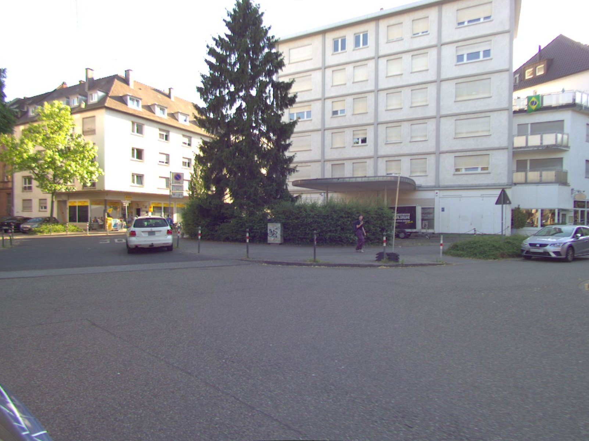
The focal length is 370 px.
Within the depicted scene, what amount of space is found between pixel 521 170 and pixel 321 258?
26.3 m

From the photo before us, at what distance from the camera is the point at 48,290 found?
7.40 meters

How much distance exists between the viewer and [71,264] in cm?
1125

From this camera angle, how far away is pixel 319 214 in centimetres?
1886

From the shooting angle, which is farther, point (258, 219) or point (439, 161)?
point (439, 161)

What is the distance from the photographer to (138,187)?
41145mm

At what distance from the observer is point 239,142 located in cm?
2065

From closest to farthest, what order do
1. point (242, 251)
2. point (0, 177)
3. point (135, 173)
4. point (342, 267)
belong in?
1. point (342, 267)
2. point (242, 251)
3. point (135, 173)
4. point (0, 177)

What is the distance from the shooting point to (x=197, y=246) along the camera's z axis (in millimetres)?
17155

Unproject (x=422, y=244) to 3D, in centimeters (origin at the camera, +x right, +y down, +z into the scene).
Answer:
(739, 138, 2105)

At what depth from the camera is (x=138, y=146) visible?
4115cm

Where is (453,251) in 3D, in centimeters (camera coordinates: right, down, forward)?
(701, 134, 1606)

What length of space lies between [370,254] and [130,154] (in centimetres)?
3399

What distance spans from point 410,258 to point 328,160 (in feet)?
73.2

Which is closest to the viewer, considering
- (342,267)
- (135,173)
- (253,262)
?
(342,267)

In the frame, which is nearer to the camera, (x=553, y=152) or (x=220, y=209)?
(x=220, y=209)

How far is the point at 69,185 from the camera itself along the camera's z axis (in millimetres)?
35154

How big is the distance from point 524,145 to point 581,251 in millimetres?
17709

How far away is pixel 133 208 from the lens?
4344 cm

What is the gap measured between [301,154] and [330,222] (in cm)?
1875

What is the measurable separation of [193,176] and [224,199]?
21685 mm

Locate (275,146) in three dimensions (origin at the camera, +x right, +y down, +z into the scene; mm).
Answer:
(-1093, -4147, 21141)

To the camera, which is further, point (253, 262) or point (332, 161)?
point (332, 161)
